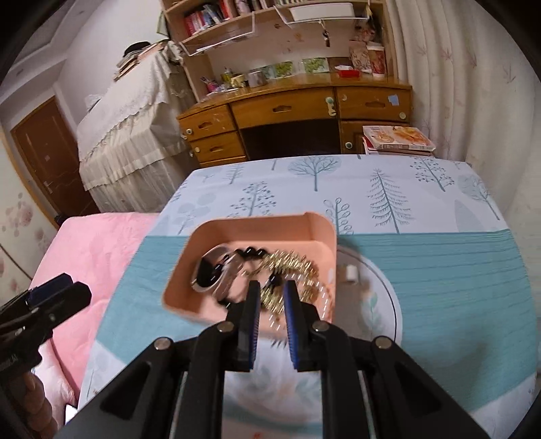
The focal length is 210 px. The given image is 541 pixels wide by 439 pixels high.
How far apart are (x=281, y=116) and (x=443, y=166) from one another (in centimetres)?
75.0

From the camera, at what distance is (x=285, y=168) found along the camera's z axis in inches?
15.00

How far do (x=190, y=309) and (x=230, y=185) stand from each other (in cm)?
24.9

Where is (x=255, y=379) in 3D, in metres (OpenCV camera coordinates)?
(-0.015, 0.140, 0.161)

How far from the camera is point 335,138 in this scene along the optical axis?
3.242 ft

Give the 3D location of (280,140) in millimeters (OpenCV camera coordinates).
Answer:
(58, -547, 1149)

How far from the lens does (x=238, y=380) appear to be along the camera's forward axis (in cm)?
16.3

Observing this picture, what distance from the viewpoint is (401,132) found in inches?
22.89

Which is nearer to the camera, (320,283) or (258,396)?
(258,396)

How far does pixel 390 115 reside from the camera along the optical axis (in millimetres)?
680

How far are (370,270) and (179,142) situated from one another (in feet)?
4.14

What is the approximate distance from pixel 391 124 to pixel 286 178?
72.1cm

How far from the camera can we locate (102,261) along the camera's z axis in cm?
56.1

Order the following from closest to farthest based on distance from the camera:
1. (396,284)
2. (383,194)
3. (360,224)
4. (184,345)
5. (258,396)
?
(184,345) → (258,396) → (396,284) → (360,224) → (383,194)

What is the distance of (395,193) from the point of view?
0.889 feet

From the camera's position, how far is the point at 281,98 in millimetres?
772

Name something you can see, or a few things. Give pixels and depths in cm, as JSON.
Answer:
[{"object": "pink tray", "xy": [256, 226], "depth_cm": 25.1}]

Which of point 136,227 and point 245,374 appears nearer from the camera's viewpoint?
point 245,374
